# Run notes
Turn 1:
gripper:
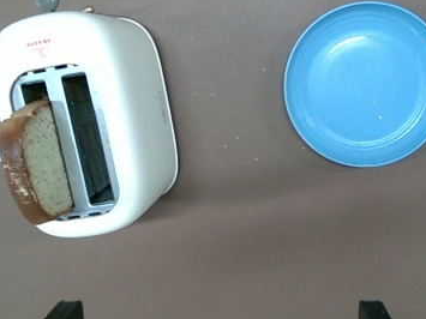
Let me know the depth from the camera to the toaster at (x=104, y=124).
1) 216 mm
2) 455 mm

2) 455 mm

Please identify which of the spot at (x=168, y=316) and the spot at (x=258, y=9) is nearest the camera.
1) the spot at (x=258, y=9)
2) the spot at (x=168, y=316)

1) the spot at (x=258, y=9)

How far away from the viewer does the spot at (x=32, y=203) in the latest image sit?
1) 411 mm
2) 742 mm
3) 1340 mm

1) 411 mm

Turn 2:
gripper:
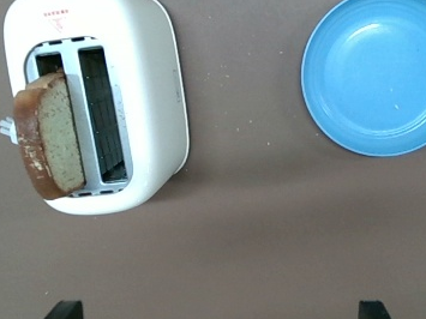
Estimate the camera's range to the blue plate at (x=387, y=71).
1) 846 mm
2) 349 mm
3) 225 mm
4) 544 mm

4) 544 mm

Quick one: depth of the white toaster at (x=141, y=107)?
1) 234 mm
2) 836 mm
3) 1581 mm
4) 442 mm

4) 442 mm

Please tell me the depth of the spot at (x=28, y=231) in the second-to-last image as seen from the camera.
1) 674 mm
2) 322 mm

1) 674 mm

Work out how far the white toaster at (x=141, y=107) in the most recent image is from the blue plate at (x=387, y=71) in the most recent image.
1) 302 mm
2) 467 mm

1) 302 mm

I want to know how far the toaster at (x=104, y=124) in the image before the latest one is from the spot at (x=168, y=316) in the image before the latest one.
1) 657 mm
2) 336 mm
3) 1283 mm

2) 336 mm

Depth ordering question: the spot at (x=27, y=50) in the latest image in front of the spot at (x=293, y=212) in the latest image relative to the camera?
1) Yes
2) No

1) Yes

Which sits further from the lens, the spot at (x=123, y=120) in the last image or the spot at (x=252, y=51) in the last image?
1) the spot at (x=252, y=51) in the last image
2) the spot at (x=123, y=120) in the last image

1) the spot at (x=252, y=51) in the last image

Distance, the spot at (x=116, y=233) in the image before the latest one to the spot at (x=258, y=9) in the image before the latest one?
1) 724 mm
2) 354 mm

2) 354 mm

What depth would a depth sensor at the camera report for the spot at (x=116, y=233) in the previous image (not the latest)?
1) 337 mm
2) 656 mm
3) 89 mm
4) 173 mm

2) 656 mm

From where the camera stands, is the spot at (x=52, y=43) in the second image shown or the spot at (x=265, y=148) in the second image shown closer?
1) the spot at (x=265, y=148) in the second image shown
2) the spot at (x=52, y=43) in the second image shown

2) the spot at (x=52, y=43) in the second image shown

